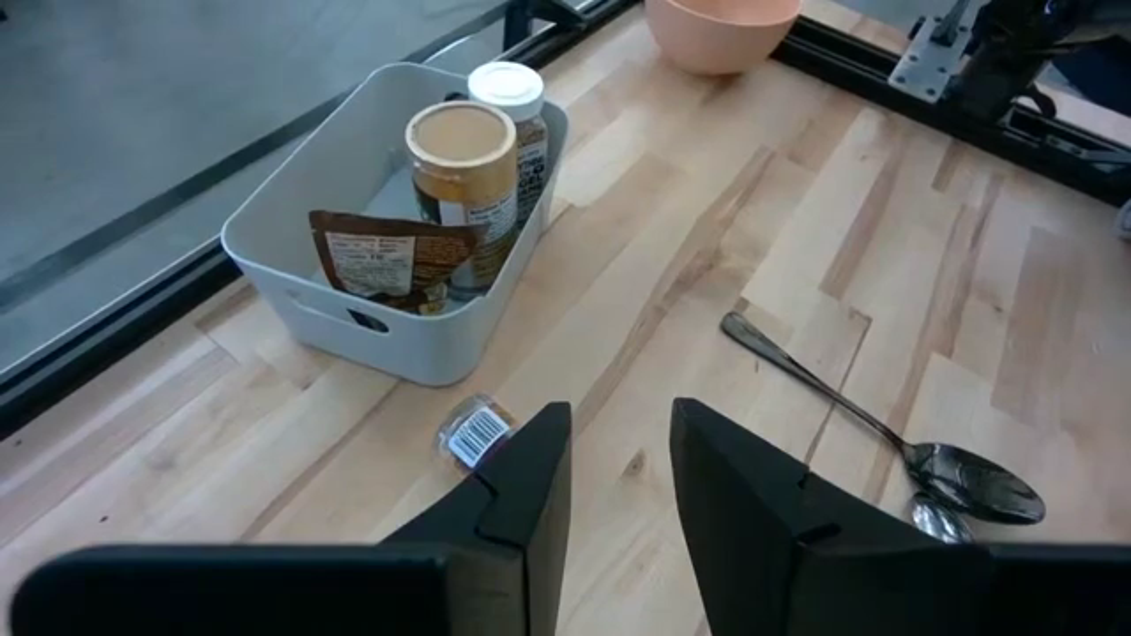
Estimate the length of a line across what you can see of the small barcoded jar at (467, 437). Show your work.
Physical span ~ 3.5 cm
Edge pixels: (449, 456), (499, 406)
Apparent span = sqrt((499 - 449)**2 + (456 - 406)**2) = 71 px
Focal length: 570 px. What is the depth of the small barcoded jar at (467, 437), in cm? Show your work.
Distance from the camera = focal length * physical span / apparent span = 570 * 3.5 / 71 = 28.1 cm
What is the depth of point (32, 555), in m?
0.27
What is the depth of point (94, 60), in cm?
190.8
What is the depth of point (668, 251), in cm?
42.5
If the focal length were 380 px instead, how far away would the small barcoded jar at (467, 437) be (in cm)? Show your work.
Distance from the camera = focal length * physical span / apparent span = 380 * 3.5 / 71 = 18.7 cm
